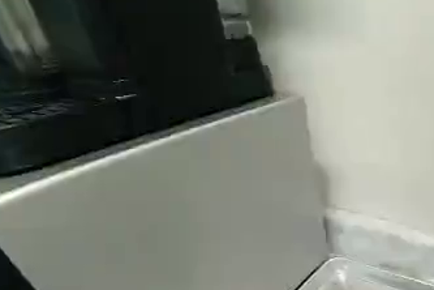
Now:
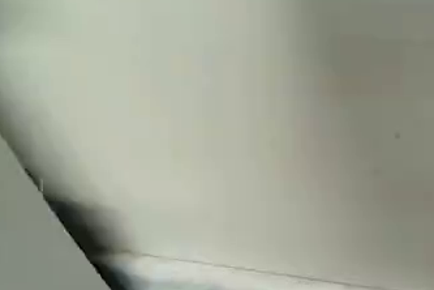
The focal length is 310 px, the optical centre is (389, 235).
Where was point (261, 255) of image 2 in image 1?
out of view
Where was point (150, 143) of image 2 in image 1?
[388, 123]
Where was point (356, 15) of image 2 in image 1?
out of view
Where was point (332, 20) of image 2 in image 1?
out of view
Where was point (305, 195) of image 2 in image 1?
out of view
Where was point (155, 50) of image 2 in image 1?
[424, 57]
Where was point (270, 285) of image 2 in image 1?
out of view
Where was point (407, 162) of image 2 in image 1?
out of view
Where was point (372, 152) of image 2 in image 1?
out of view
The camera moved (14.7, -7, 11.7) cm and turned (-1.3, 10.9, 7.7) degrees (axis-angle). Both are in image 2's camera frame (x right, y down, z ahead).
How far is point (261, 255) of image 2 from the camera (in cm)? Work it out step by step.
In image 1: out of view, so can't triangulate
Depth ≈ 40.6 cm
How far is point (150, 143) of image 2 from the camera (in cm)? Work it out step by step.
In image 1: (388, 123)
Lens distortion: small
Without the rotation = (388, 123) rotated by (1.3, -10.9, -7.7) degrees = (312, 117)
Shift in x = 312 − 150 = 162 px
Pixels from centre = 312 − 389 = -77 px
Depth = (focal length × move right − pixels from centre × move ahead) ÷ shift = (310 × 14.7 − (-77) × 11.7) ÷ 162 = (4557 − (-900.9)) ÷ 162 = 5457.9 ÷ 162 = 33.7 cm
